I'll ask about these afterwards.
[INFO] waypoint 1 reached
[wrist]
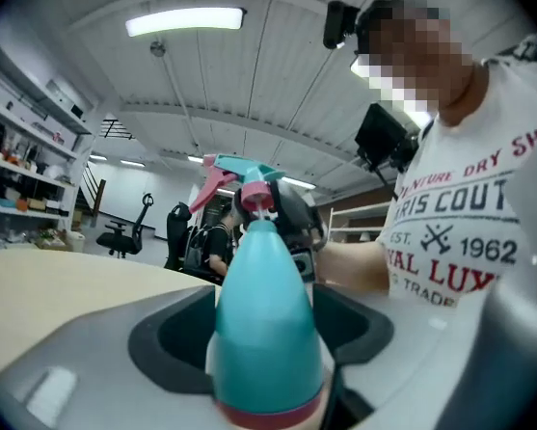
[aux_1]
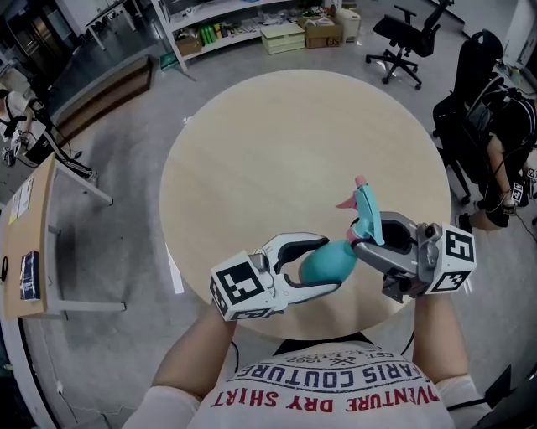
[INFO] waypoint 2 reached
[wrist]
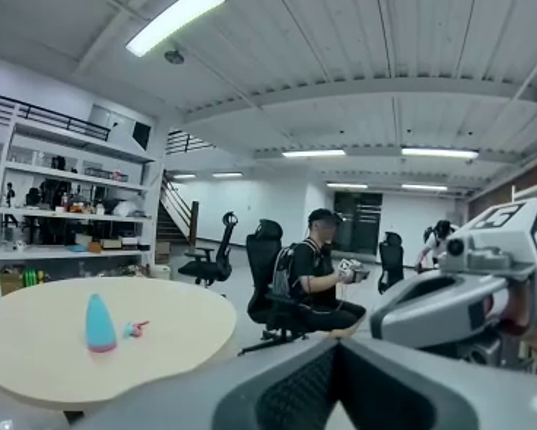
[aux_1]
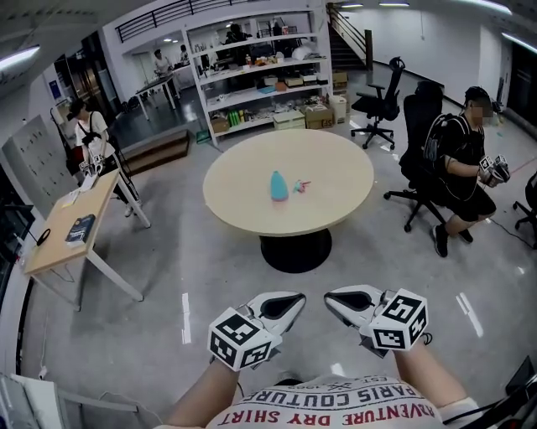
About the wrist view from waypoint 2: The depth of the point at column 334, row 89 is 2.34 meters.
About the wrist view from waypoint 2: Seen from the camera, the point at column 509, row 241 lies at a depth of 0.11 meters.
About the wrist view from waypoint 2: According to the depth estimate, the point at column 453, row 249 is 0.15 meters from the camera.
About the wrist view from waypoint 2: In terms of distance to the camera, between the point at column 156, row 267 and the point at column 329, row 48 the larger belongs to the point at column 156, row 267.
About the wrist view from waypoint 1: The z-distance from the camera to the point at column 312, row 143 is 2.47 meters.
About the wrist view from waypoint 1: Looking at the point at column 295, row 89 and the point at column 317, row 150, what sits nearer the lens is the point at column 295, row 89.
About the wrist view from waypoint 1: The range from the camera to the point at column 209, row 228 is 1.23 meters.
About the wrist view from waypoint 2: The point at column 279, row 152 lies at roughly 5.08 meters from the camera.
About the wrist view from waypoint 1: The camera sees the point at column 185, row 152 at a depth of 3.76 meters.
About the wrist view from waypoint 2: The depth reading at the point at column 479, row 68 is 1.30 meters.
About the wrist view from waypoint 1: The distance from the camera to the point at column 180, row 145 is 3.34 meters.
